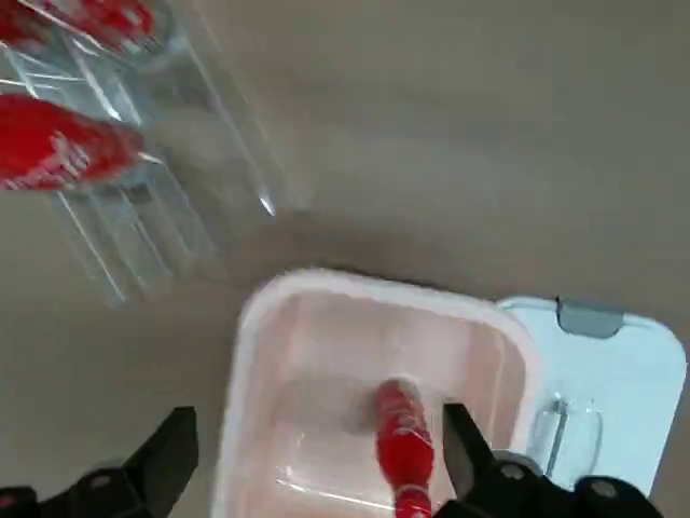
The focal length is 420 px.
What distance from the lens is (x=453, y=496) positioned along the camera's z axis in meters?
0.472

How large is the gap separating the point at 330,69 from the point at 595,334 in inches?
15.34

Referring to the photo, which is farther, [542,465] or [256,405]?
[542,465]

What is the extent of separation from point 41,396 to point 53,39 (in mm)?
407

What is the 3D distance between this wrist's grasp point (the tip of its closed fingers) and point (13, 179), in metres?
0.234

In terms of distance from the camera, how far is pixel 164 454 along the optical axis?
0.114m

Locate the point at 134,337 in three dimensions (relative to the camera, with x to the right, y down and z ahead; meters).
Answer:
(-0.247, 0.089, 0.484)

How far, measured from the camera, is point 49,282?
47.9cm

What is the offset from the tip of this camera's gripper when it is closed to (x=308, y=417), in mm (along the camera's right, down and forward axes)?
(-35, 125, 325)

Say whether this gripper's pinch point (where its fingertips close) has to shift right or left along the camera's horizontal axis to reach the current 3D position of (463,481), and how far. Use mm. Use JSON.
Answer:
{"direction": "right", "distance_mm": 40}

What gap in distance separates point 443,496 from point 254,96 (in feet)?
1.602

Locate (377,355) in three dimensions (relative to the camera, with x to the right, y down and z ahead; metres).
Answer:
(0.035, 0.105, 0.464)

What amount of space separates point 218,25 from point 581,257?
0.446 metres

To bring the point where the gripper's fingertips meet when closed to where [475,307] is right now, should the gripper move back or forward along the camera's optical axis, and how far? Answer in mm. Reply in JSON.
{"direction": "forward", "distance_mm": 153}

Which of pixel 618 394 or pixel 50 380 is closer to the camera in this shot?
pixel 618 394

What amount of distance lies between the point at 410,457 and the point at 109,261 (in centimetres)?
38.1

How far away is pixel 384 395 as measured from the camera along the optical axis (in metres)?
0.455

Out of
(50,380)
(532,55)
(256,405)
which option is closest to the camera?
(256,405)

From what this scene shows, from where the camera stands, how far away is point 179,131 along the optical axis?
0.441m

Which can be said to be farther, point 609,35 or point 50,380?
point 50,380

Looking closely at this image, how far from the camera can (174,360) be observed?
48.5cm

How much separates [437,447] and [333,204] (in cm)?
29.8

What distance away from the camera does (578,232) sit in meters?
0.432

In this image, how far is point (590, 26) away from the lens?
0.401 meters

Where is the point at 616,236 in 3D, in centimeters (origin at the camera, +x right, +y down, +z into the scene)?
(28.0, -2.5, 43.0)

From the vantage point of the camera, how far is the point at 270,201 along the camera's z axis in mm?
448

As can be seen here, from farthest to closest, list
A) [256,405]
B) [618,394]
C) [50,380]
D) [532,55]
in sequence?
[50,380], [618,394], [532,55], [256,405]
